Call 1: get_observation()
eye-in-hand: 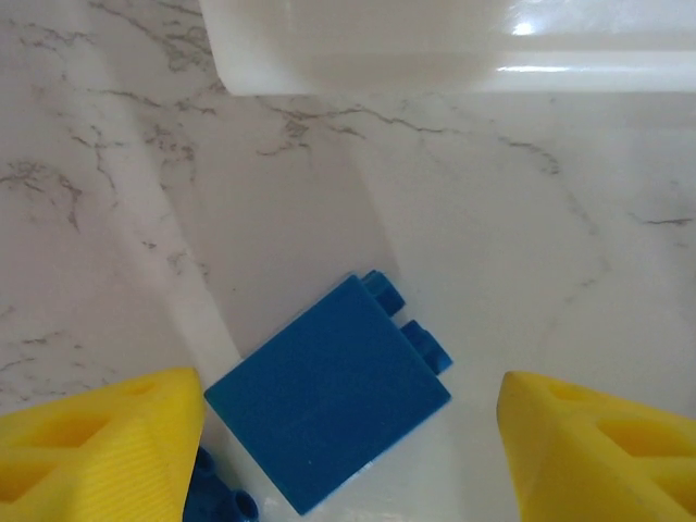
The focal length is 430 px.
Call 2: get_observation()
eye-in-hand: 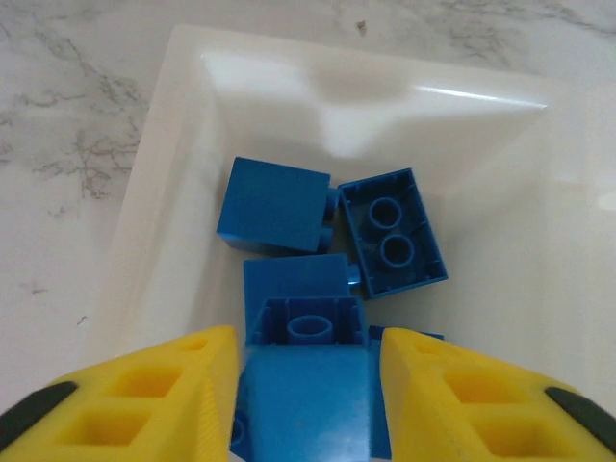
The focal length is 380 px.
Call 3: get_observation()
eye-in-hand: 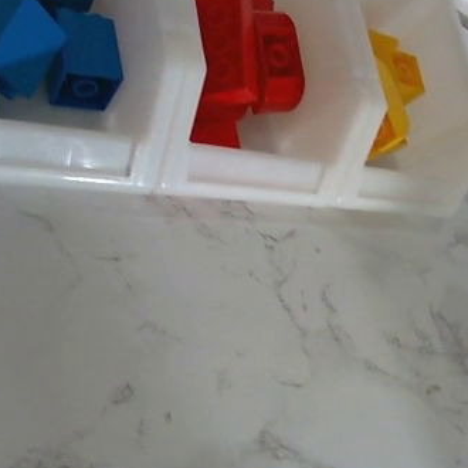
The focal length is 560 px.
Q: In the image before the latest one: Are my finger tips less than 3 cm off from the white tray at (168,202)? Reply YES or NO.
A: NO
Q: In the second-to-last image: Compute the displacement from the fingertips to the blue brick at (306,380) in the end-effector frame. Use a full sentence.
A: Expressed in the hand's own frame, the displacement to the blue brick at (306,380) is 0 cm to the left, 2 cm down and 1 cm forward.
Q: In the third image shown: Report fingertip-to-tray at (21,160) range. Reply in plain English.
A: Straight-line range from the fingertips to the tray at (21,160): 20 cm.
